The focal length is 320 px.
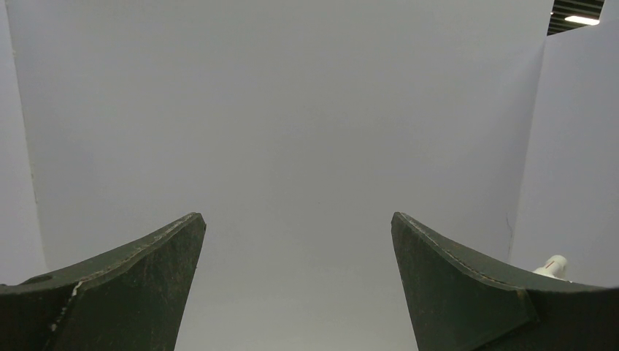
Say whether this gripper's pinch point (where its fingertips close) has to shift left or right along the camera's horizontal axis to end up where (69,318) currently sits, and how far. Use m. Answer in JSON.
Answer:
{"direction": "left", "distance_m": 0.043}

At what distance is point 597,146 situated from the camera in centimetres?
71.3

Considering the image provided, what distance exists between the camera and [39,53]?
0.55m

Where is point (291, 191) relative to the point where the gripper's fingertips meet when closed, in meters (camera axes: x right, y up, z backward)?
(-0.039, -0.010, -0.572)

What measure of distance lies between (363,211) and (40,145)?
0.68 m

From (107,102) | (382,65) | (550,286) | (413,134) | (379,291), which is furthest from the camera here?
(379,291)

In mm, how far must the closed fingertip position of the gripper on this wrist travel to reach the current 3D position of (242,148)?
548

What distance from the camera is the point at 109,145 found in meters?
0.61

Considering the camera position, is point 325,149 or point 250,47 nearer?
point 250,47

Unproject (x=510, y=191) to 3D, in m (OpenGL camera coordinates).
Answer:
(0.557, -0.033, -0.880)

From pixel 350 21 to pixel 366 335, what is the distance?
2.603 ft

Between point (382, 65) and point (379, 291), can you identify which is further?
point (379, 291)

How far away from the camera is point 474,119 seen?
2.614 ft

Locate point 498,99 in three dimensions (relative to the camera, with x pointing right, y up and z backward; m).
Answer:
(0.477, 0.204, -0.802)

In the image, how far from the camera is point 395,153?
0.76 m

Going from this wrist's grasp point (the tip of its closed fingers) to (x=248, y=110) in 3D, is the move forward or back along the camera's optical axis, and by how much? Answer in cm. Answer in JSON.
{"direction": "forward", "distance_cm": 50.8}

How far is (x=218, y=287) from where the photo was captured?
0.73m

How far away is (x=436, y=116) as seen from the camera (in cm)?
76.9

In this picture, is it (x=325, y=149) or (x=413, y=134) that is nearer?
(x=325, y=149)

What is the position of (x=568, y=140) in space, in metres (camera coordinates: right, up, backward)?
(0.630, 0.097, -0.769)

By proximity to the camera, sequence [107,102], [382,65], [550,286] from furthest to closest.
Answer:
[382,65] > [107,102] > [550,286]

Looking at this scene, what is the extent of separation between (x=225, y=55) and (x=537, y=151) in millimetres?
829

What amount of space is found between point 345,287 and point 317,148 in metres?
0.37

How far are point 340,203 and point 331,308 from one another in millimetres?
284

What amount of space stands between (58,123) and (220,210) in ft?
1.11

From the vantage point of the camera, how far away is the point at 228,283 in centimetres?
73.5

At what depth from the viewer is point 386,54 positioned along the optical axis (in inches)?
27.73
